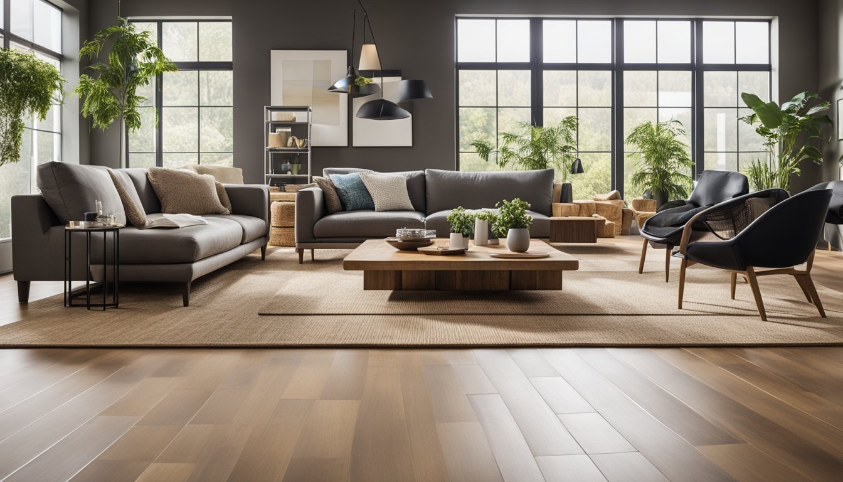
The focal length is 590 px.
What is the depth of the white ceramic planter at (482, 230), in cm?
391.2
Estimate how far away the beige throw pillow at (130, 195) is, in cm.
370.9
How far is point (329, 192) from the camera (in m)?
5.633
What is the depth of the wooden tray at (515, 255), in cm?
331.2
